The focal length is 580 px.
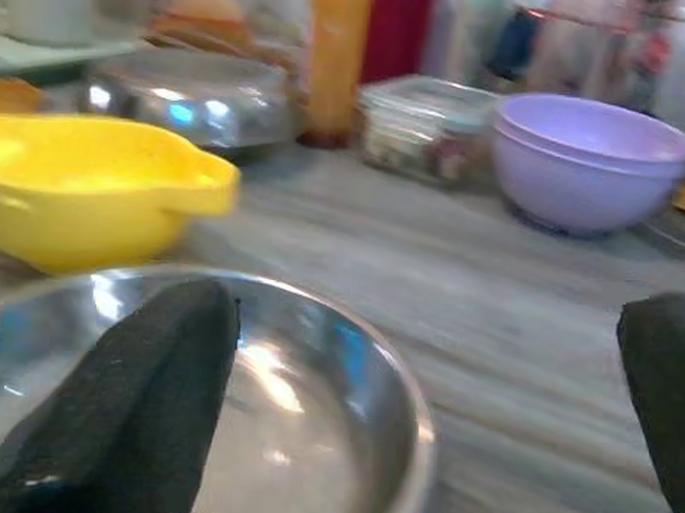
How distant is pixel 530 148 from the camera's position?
375mm

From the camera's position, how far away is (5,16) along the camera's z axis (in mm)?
606

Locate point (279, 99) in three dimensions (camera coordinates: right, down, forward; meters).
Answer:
(-0.047, -0.118, 0.443)

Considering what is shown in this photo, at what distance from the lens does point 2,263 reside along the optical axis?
277 mm

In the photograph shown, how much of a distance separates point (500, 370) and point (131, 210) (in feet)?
0.569

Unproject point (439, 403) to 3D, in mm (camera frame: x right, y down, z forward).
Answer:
(37, 57, 221)

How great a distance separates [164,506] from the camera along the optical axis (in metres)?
0.070

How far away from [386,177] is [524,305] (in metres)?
0.189

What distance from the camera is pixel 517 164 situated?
1.277 feet

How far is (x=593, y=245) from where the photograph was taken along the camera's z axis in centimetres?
38.4

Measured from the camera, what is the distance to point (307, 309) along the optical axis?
0.221 metres

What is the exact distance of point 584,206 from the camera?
37.7 cm

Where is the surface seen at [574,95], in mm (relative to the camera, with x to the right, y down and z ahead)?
(201, -140, 495)

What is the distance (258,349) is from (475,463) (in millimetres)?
89

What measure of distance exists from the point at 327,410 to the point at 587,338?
14.8 cm

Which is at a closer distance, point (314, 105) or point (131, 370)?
point (131, 370)

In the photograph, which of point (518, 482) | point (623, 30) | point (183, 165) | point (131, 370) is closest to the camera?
point (131, 370)

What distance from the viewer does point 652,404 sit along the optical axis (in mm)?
84

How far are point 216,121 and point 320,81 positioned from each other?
115 mm

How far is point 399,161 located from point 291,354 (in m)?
0.276

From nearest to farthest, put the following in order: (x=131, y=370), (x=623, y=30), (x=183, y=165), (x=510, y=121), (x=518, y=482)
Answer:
(x=131, y=370) → (x=518, y=482) → (x=183, y=165) → (x=510, y=121) → (x=623, y=30)

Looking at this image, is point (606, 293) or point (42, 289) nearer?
point (42, 289)

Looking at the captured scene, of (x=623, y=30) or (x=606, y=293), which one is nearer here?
(x=606, y=293)
